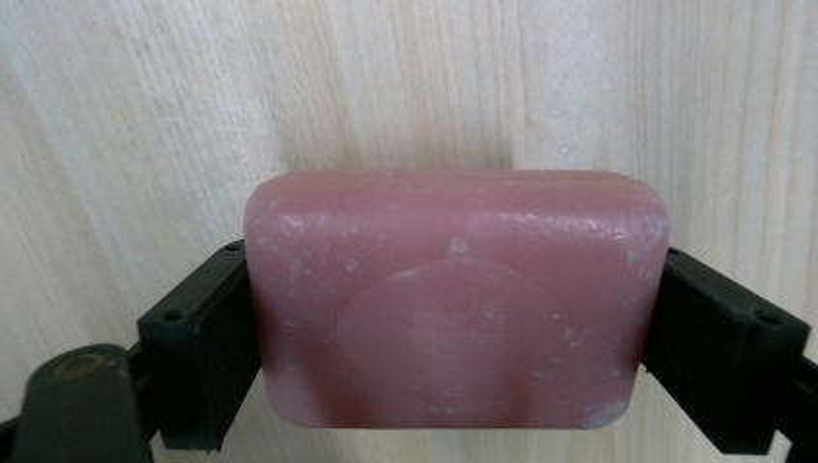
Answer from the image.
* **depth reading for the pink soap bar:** 7 centimetres
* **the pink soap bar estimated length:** 7 centimetres
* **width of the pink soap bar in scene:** 5 centimetres
